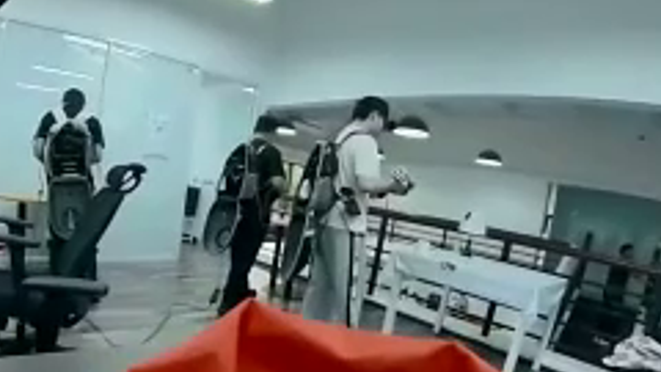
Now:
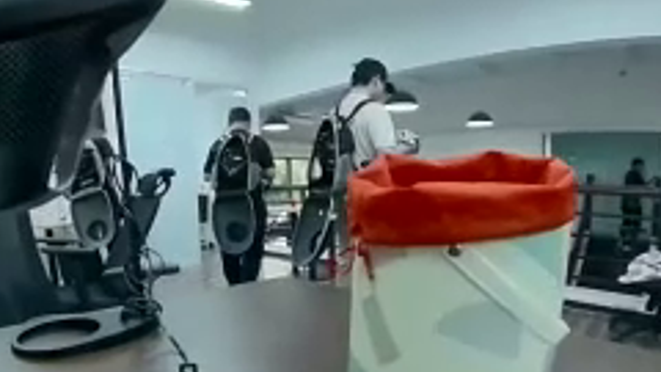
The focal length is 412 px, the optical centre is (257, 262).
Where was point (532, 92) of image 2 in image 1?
[548, 140]
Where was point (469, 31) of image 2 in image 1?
[493, 67]
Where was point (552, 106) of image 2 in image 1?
[564, 157]
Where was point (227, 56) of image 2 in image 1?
[240, 50]
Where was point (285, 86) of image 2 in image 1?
[296, 92]
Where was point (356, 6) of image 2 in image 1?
[384, 22]
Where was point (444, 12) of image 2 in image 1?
[471, 43]
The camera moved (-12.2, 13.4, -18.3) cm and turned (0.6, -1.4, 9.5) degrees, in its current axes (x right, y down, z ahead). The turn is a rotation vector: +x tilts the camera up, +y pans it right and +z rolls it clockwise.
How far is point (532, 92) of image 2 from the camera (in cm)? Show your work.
In image 1: (548, 140)
Lens distortion: too large to triangulate
Depth ~ 418.9 cm
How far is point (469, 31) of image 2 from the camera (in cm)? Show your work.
In image 1: (493, 67)
Lens distortion: too large to triangulate
Depth ~ 330.2 cm
